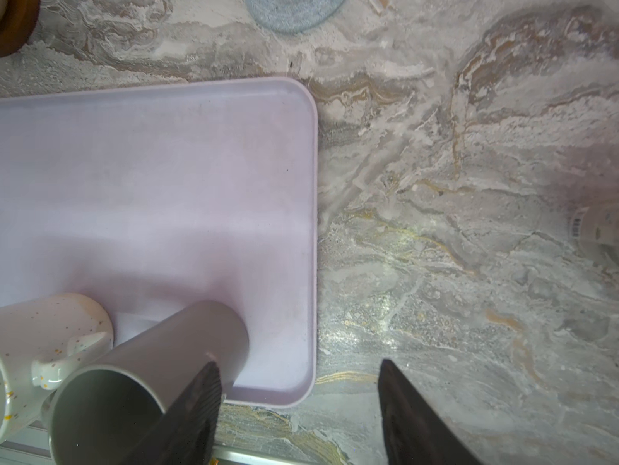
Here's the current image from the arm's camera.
When adding a border on one side to centre the wooden disc at column 5, row 39, which side gets the border, right or left?
=> left
Would a gripper nudging the wooden disc at column 5, row 39 straight to the image's vertical midline push it left or right?
=> right
